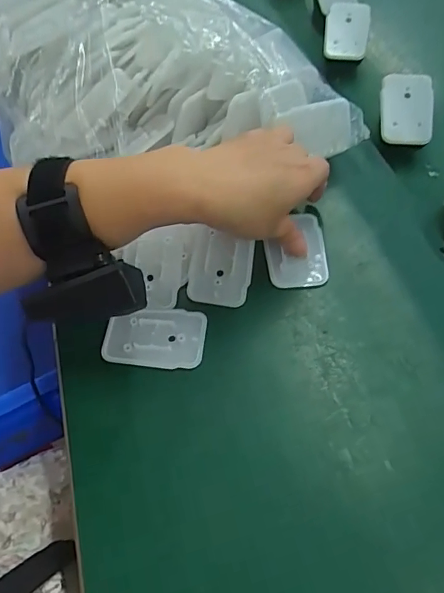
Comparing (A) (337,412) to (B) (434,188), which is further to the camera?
(B) (434,188)

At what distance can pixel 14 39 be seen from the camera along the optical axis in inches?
16.37

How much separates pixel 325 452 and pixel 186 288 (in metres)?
0.149

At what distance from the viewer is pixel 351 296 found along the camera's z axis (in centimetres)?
33.8

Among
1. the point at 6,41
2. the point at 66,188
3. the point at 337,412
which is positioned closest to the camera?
the point at 66,188

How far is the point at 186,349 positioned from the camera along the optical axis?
1.057 feet

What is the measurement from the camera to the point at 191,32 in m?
0.333

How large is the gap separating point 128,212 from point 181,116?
13.0 cm

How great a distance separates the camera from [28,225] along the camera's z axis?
0.868 ft

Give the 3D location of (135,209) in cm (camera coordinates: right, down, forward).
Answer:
(-4.9, -5.0, 27.1)

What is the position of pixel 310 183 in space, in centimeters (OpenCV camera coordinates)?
(5.8, -7.3, 30.7)

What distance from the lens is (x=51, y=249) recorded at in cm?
27.4

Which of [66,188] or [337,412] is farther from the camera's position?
[337,412]

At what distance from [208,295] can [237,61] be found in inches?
6.76

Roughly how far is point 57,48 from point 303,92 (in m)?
0.207

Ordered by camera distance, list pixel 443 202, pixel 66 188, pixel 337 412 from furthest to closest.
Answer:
pixel 443 202 → pixel 337 412 → pixel 66 188

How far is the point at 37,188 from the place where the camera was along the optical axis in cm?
29.1

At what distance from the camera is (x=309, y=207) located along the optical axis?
15.06 inches

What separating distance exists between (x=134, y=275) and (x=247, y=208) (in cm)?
7.9

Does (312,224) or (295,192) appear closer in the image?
(295,192)

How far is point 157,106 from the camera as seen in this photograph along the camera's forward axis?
1.249ft

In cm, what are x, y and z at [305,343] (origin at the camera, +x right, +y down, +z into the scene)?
(5.6, 3.2, 32.1)

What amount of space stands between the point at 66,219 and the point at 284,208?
0.131m
